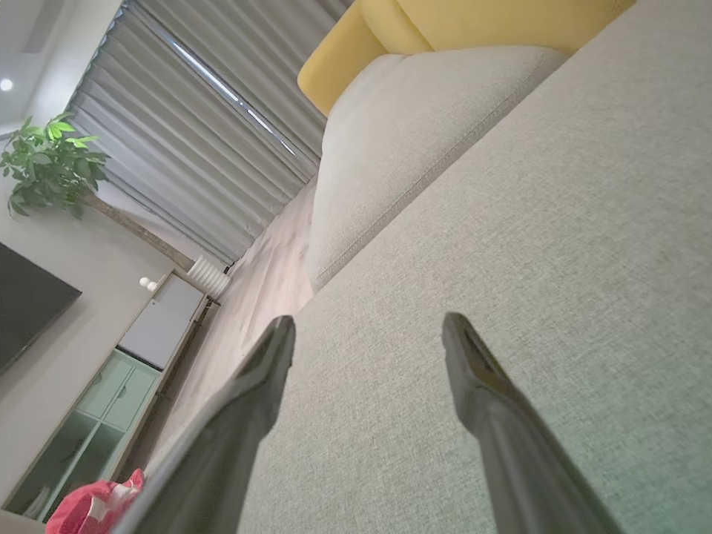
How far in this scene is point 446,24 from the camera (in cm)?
103.7

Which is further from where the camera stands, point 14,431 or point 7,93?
point 7,93

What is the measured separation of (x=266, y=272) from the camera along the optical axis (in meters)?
2.577

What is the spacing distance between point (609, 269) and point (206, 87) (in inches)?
150.35

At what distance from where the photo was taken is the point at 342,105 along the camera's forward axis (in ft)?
6.556

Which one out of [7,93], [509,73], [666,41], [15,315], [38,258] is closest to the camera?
[666,41]

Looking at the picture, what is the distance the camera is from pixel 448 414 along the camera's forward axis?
19.0 centimetres

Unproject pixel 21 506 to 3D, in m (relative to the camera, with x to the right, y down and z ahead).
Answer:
(-1.548, 1.102, 1.552)

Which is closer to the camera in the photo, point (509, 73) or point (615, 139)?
point (615, 139)

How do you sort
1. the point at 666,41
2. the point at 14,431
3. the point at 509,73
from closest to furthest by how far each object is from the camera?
the point at 666,41
the point at 509,73
the point at 14,431

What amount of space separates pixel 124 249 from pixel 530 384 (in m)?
3.720

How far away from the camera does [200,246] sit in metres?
4.023

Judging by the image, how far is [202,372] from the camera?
2.242 meters

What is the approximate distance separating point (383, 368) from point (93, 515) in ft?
1.370

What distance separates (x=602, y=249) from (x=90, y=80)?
13.984ft

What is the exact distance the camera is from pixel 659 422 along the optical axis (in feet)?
0.412

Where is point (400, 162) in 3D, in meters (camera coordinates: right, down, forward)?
(0.076, -0.175, 0.630)

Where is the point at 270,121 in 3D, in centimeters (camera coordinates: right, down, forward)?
(-78.4, -133.0, 347.7)

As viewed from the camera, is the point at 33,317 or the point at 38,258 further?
the point at 38,258

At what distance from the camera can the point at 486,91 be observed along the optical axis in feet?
1.882

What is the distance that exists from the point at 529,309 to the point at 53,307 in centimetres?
300.9

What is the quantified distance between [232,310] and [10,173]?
78.03 inches

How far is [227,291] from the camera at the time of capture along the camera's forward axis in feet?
10.856
